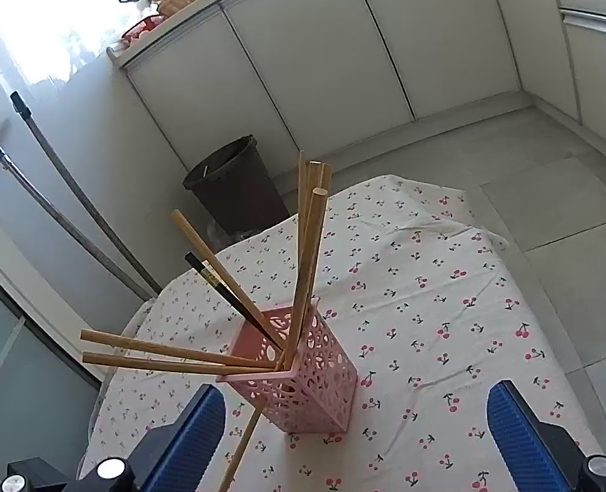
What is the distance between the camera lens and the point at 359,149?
1.308 m

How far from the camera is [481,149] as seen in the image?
42.24 inches

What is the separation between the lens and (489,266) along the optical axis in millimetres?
377

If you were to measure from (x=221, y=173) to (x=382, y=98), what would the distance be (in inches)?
22.52

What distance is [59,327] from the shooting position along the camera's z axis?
556 mm

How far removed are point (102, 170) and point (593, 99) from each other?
126.3cm

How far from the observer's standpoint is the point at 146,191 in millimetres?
1113

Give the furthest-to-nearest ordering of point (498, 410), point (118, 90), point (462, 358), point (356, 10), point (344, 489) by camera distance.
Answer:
point (118, 90) → point (356, 10) → point (462, 358) → point (344, 489) → point (498, 410)

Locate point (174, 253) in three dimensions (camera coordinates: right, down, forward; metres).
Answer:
(-0.396, 0.016, 1.138)

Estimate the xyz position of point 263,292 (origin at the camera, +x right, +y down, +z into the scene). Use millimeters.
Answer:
(-55, 63, 527)

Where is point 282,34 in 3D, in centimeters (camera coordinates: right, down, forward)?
(-8.4, -66.3, 108.0)

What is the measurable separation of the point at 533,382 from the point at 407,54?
1.117 metres

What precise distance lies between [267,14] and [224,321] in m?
0.974

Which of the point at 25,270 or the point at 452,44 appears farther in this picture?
the point at 452,44

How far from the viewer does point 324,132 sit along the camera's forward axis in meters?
1.276

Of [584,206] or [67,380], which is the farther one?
[584,206]

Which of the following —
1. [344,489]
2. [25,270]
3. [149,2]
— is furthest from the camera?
[149,2]

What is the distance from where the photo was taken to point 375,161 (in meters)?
1.324

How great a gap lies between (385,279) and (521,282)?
37.5 cm

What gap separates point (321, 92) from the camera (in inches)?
46.87

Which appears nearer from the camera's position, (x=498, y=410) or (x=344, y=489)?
(x=498, y=410)

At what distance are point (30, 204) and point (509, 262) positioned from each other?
100.7cm

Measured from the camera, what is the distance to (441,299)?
373mm
